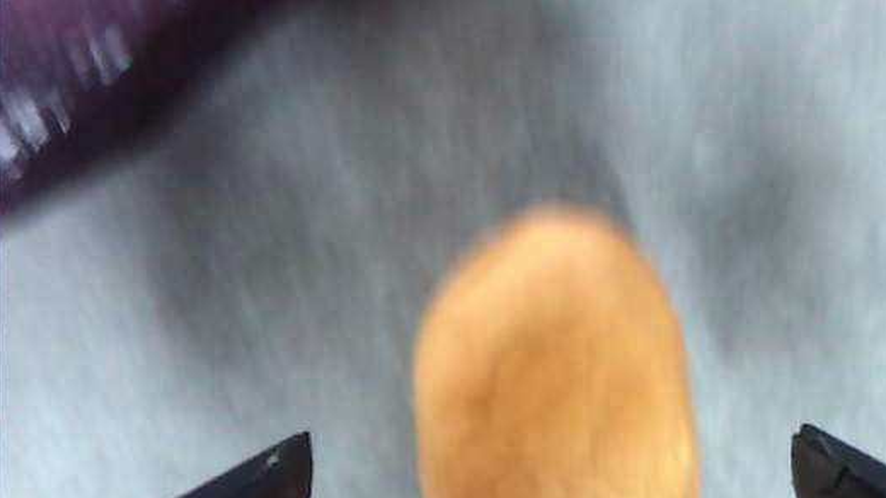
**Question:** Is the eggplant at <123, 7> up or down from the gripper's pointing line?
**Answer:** Move the gripper up.

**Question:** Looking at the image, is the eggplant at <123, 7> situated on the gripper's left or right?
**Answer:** Going by the photo, left.

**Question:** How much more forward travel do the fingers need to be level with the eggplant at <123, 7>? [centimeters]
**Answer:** 5.7 centimeters from the fingertips.

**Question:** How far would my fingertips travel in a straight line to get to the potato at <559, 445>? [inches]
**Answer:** 0.1 inches in a straight line.

